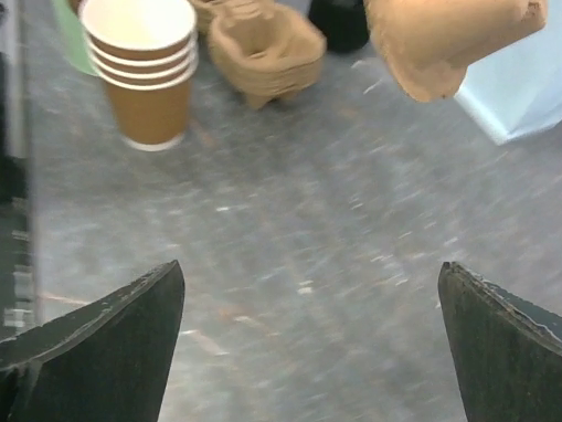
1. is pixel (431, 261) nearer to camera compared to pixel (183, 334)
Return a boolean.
false
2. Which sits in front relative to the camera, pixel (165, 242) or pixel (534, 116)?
pixel (165, 242)
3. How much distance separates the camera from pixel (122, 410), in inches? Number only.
4.1
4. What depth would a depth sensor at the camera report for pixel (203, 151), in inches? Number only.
19.4
